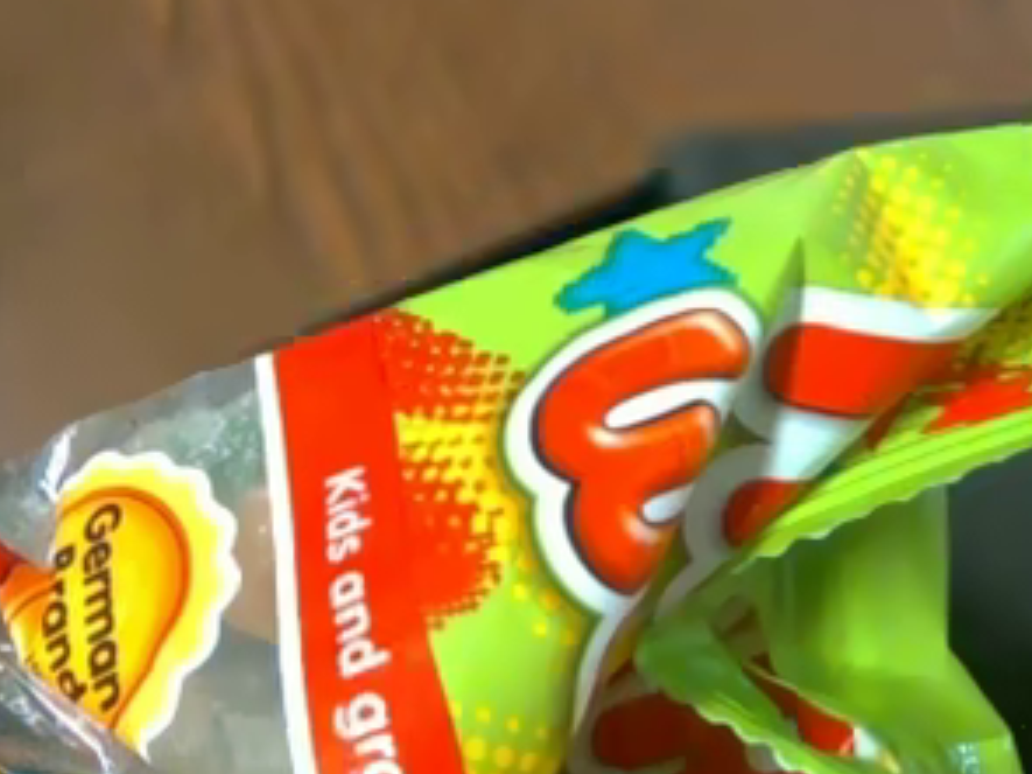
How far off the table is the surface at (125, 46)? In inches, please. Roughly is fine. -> 0 inches
